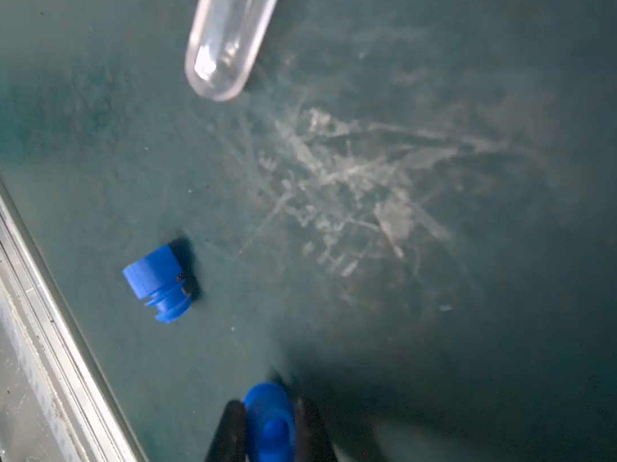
Prompt: how far left or right do the fingers have to go to be in line with the loose stopper at pixel (156, 289)
No need to be exact.
Response: 32 mm to the left.

Prompt: How far apart are the jaw tips and the blue stopper at pixel (272, 458)? No need to be exact.
Response: 11 mm.

Prompt: Give the along-axis distance from the fingertip plane to the loose stopper at pixel (156, 289). No need to be exact.
Response: 28 mm.

